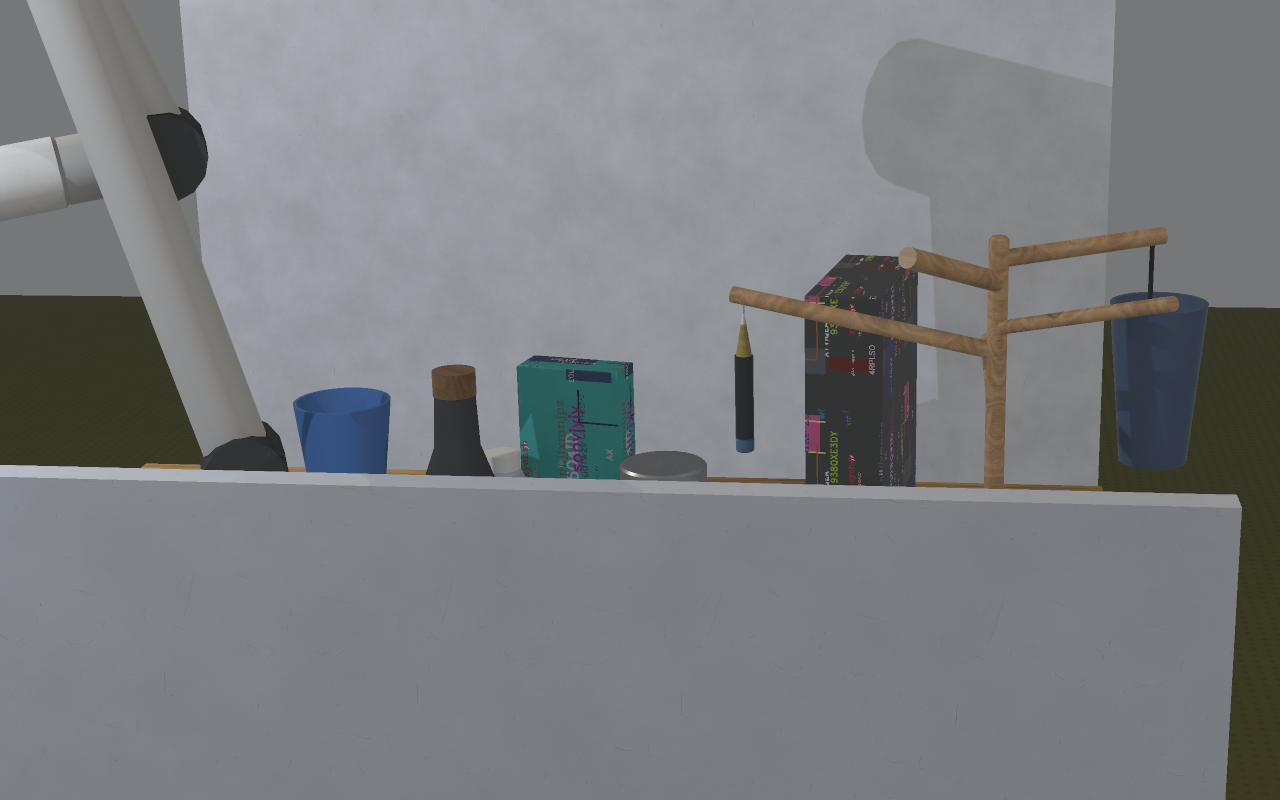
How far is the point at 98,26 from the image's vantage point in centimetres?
136.8

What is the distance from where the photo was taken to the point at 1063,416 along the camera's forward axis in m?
2.04

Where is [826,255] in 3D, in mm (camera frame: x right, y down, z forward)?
(186, -144, 2037)

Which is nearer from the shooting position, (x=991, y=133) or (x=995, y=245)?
(x=995, y=245)

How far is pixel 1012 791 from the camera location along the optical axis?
3.410 feet

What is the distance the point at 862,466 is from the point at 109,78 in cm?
67.0

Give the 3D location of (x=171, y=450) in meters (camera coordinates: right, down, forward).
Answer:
(-1.118, 0.120, 4.867)

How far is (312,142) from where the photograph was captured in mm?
2089

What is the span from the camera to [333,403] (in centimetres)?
180.6

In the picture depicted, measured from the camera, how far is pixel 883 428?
65.16 inches

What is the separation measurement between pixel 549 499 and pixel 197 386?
491mm

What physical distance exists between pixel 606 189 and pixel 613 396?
44.8 centimetres

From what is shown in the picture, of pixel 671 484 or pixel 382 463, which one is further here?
pixel 382 463

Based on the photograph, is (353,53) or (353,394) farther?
(353,53)

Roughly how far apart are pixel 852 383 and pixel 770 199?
0.43 m

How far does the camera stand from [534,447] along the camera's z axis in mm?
1697

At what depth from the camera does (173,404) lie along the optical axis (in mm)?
5256
